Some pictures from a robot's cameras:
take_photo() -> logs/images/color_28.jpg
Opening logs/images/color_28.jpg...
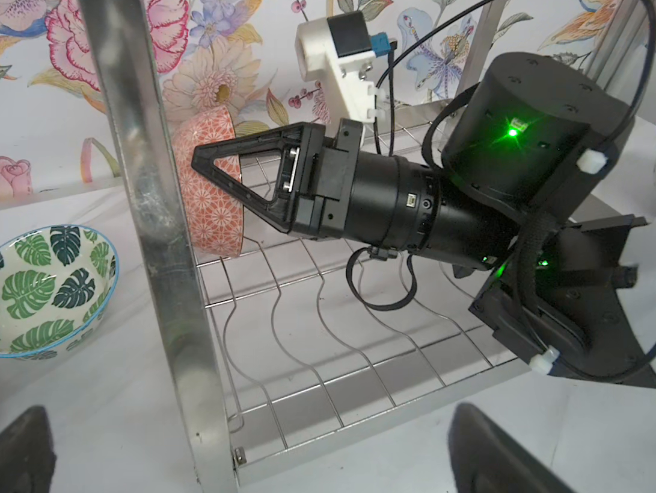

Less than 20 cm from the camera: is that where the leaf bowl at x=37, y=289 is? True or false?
False
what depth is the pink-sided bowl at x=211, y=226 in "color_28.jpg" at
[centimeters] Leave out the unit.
28.0
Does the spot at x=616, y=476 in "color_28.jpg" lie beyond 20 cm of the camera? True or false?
True
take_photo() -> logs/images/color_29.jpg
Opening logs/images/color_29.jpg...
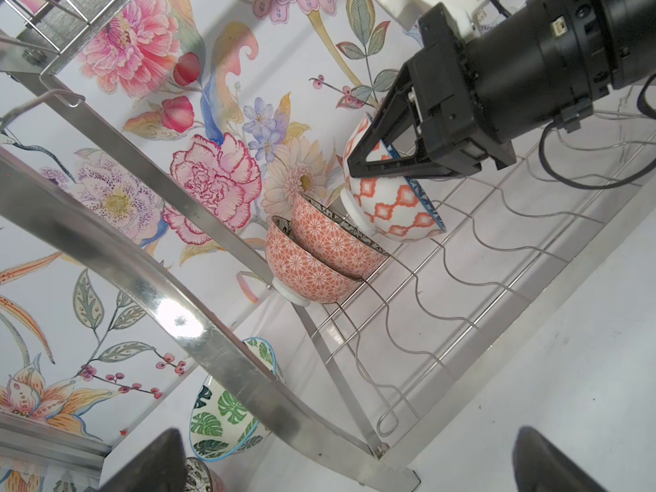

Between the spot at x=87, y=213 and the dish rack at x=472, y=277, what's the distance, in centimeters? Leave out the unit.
30.1
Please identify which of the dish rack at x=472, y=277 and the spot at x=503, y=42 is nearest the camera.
spot at x=503, y=42
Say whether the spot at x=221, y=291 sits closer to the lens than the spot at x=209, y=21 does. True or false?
False
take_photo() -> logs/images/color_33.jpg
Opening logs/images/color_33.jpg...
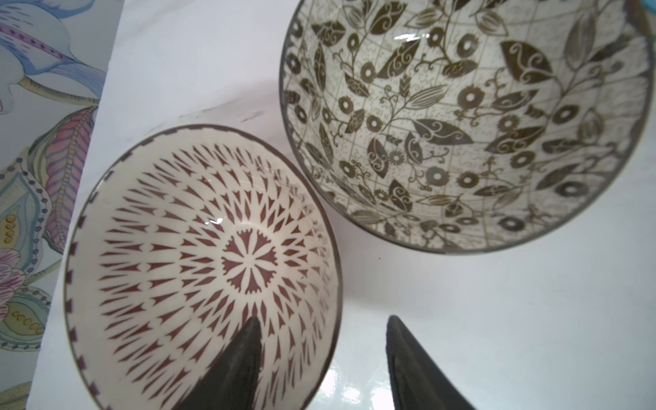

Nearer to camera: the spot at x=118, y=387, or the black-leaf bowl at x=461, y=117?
spot at x=118, y=387
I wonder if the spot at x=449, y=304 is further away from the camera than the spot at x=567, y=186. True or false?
True
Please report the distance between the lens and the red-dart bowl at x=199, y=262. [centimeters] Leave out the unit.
13.0
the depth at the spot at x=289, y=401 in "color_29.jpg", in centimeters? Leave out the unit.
17.8
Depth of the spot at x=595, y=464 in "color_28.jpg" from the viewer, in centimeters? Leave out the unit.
32.4
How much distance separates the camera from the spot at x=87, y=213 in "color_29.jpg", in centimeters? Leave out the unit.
16.3
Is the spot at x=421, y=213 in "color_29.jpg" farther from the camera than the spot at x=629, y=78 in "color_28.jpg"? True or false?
False
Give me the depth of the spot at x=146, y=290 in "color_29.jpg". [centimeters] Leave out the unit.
16.9
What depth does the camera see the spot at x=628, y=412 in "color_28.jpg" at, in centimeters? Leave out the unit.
35.4
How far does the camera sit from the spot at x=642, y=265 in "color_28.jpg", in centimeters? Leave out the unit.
21.8
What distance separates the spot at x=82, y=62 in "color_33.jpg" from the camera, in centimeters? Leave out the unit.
20.7
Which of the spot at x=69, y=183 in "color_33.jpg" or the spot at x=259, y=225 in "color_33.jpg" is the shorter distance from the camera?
spot at x=259, y=225 in "color_33.jpg"
